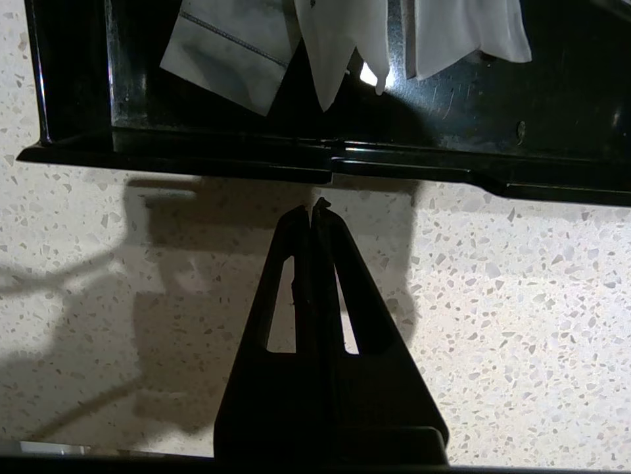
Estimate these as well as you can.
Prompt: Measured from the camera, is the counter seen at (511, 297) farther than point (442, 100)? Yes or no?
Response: Yes

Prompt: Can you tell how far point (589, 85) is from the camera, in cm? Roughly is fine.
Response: 16 cm

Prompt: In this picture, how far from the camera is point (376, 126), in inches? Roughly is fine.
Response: 6 in

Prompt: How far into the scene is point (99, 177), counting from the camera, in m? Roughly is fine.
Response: 0.17 m

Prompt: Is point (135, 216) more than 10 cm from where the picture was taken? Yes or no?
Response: Yes

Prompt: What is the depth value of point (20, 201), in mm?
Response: 168 mm

